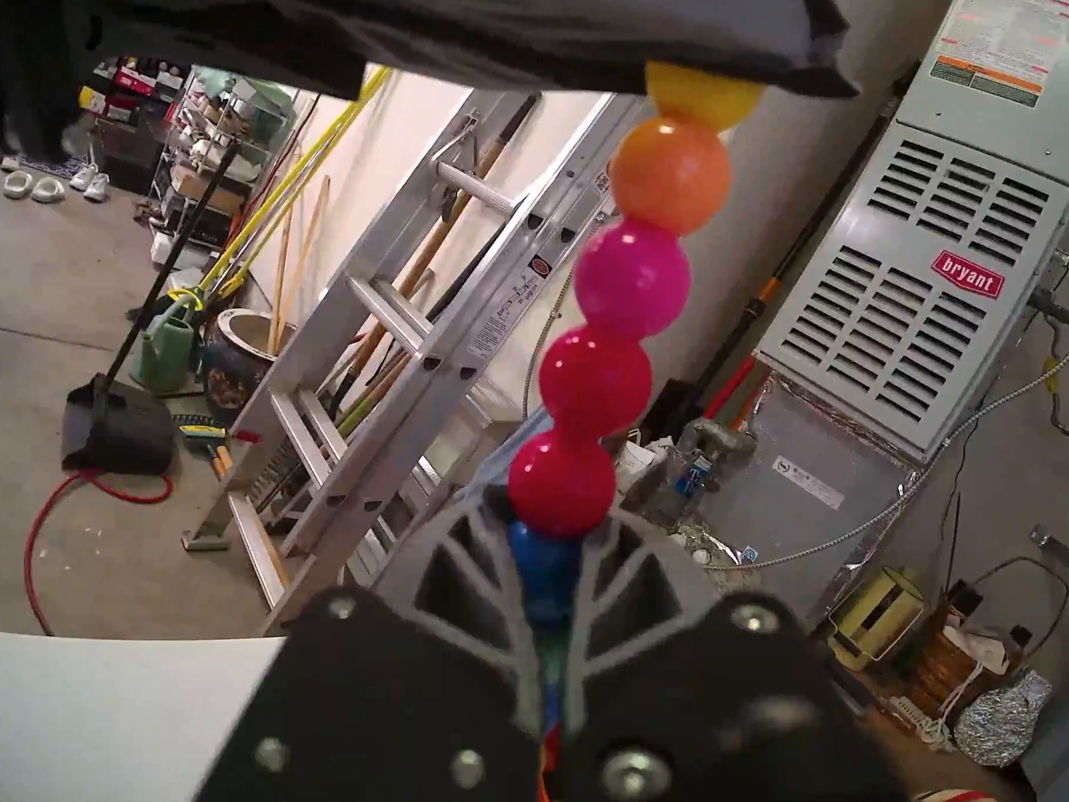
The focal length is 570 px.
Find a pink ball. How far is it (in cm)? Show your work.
Pixel: (632, 292)
Endpoints: (579, 257), (686, 302)
Apparent span = √((686 − 579)² + (302 − 257)²) = 116 px
True span ≈ 2.1 cm
Distance from the camera = focal length × true span ÷ apparent span = 570 × 2.1 ÷ 116 = 10.3 cm
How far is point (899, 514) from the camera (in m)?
1.005
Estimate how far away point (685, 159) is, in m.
0.093
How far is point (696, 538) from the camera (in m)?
1.235
